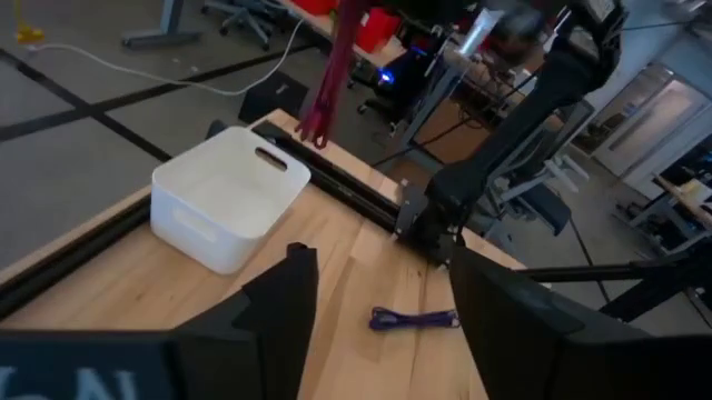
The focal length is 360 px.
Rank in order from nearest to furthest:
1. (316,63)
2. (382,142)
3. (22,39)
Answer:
1. (22,39)
2. (382,142)
3. (316,63)

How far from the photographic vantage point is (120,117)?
5.944 ft

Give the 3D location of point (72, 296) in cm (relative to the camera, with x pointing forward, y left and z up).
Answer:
(34.4, 27.6, -9.0)

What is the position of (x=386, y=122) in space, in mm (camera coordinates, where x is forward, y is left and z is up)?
(3510, -275, 787)

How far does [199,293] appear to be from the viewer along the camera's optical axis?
1.342ft

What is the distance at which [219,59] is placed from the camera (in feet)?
9.276

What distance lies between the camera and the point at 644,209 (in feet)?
16.545

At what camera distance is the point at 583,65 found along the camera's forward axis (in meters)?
0.508

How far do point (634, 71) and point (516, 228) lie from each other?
370.8 cm

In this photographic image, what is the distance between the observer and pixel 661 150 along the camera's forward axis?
5.134m

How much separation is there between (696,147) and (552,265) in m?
3.831

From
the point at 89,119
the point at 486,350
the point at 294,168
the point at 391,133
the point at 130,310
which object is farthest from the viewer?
the point at 391,133

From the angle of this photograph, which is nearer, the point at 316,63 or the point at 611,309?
the point at 611,309

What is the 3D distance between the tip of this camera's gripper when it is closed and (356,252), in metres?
0.487

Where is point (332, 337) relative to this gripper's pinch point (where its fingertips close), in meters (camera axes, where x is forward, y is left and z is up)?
(0.345, 0.043, -0.150)

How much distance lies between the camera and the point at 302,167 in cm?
55.7

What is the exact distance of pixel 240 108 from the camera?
7.996 ft

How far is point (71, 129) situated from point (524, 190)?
2.425 meters

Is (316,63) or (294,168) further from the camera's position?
(316,63)

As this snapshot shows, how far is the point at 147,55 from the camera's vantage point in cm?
235.6

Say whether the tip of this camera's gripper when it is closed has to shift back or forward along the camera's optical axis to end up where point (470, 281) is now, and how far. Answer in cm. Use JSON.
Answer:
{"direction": "back", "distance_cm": 1.7}

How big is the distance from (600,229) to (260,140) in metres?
4.887

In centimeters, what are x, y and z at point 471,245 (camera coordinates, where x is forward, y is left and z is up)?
(79.3, -24.8, -9.1)

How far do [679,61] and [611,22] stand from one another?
240.05 inches

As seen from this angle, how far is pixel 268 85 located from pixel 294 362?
8.411 ft

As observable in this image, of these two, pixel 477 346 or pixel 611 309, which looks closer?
pixel 477 346

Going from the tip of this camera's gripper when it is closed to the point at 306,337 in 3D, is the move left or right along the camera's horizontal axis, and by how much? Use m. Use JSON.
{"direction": "left", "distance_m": 0.023}
